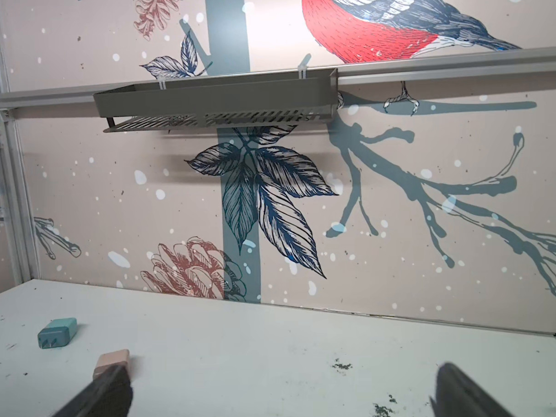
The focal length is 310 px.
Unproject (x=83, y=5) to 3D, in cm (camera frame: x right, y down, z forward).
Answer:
(-42.7, -41.7, 67.4)

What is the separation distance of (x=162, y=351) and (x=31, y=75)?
688 millimetres

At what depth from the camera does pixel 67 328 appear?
525 millimetres

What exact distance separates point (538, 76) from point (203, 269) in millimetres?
704

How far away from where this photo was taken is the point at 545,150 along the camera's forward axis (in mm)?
491

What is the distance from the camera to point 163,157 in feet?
2.274

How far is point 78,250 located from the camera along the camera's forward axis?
2.603 feet

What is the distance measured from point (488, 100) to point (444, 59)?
0.108 metres

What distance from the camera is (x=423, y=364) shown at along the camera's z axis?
0.451 metres

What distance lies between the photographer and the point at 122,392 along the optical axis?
0.299 ft

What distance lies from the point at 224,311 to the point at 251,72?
1.397ft

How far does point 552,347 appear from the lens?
0.475m

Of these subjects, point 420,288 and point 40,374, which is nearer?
point 40,374

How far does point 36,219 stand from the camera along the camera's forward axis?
0.811 m

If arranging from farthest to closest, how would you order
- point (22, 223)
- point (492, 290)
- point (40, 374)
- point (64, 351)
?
point (22, 223) → point (492, 290) → point (64, 351) → point (40, 374)

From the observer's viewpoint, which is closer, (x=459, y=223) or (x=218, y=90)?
(x=218, y=90)

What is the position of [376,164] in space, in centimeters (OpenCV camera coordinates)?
(18.6, -7.9, 57.5)

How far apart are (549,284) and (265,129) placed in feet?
1.871

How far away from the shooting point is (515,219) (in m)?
0.523

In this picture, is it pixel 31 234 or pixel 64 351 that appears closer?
pixel 64 351

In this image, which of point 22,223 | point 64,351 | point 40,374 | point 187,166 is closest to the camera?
point 40,374

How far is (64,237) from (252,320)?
22.10 inches

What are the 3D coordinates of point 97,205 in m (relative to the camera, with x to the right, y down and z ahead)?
(-0.439, -0.008, 0.758)
